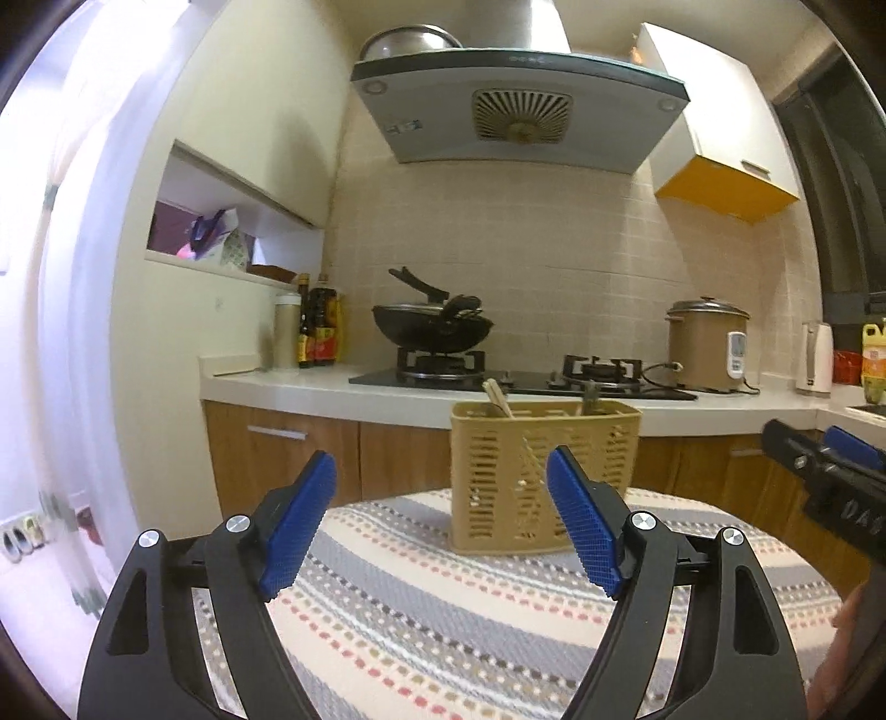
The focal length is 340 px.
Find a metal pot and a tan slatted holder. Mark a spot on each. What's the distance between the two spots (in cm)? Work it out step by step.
Metal pot: at (444, 326), depth ≈ 74.1 cm
Tan slatted holder: at (503, 508), depth ≈ 29.9 cm
Offset in the image plane ≈ 22.7 cm
Depth offset = 74.1 − 29.9 = 44.2 cm
Distance = √(offset in the image plane² + depth offset²) = √(22.7² + 44.2²) = 49.7 cm
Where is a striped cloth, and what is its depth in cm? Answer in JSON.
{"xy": [392, 626], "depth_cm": 20.5}
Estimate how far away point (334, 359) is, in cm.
107.5
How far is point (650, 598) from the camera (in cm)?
4.7
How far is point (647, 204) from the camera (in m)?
1.003
